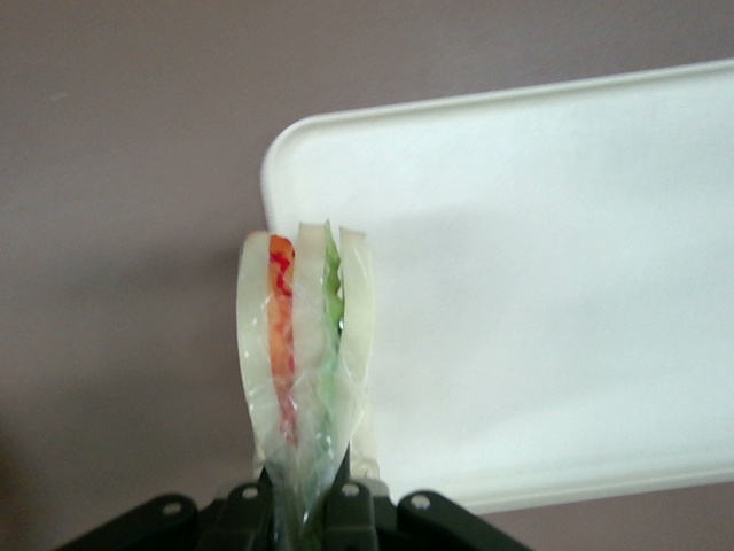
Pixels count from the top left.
**Question:** Which would the camera see as farther away: point (257, 382) or point (629, 142)?
**Answer:** Point (629, 142).

**Question:** Can you tell how far point (350, 362) is from the camera, in inches?
**Answer:** About 5.6 inches.

**Question:** Is point (311, 375) at a shallower depth than point (80, 260)? Answer yes or no.
**Answer:** Yes.

**Question:** Is point (122, 292) more than 21 inches from where the picture was taken? Answer yes or no.
**Answer:** No.

**Question:** Judging from the image, how far is point (20, 230) from point (629, 142), in inches?
**Answer:** About 14.7 inches.

**Question:** the depth at point (20, 230), in inches?
**Answer:** About 10.6 inches.

